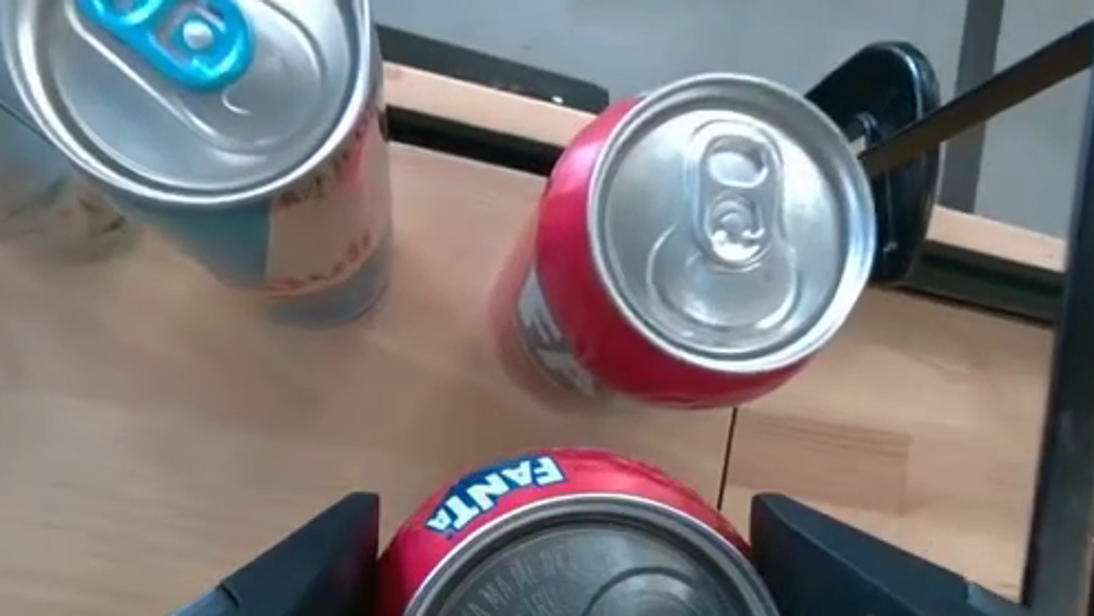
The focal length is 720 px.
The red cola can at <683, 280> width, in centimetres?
6.2 cm

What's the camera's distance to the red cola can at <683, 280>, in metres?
0.132 m

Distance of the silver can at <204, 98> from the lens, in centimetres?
10.9 cm

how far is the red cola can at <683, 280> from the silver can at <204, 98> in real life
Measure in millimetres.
85 mm

